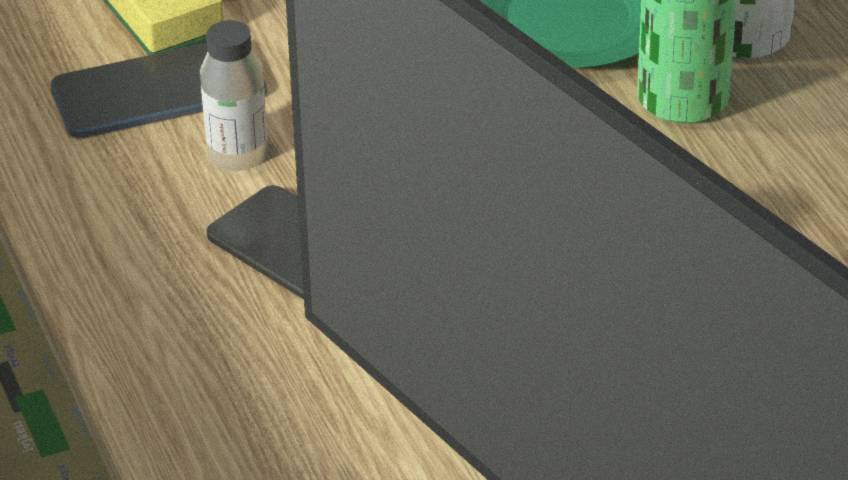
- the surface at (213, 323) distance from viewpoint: 1.8 m.
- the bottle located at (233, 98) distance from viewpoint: 1.9 m.
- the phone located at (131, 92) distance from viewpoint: 1.9 m.
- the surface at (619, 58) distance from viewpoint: 2.0 m.
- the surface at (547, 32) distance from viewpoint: 2.0 m.
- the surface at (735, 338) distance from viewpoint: 1.3 m.
